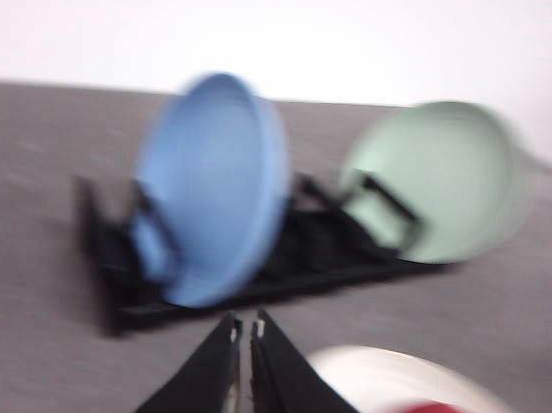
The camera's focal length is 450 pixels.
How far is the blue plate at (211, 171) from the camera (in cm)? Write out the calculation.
True size ≈ 20.1 cm
Opposite edges: (198, 306), (223, 73)
Size in pixels = √((223 − 198)² + (306 − 73)²) = 234 px
Distance from the camera = focal length × true size ÷ size in pixels = 450 × 20.1 ÷ 234 = 38.7 cm
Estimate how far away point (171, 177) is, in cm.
44.1
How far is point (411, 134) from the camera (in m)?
0.570
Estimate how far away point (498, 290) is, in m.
0.522
